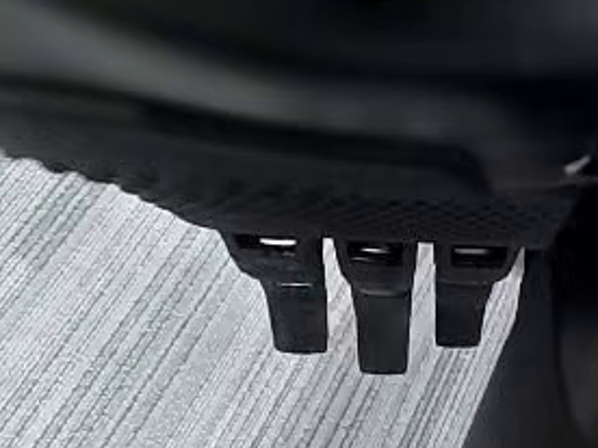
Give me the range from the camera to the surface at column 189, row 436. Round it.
61 centimeters.
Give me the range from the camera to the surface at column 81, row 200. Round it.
70 centimeters.
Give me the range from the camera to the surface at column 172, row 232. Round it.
70 centimeters.
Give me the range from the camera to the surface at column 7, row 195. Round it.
70 centimeters.
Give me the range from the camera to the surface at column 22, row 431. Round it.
61 centimeters.
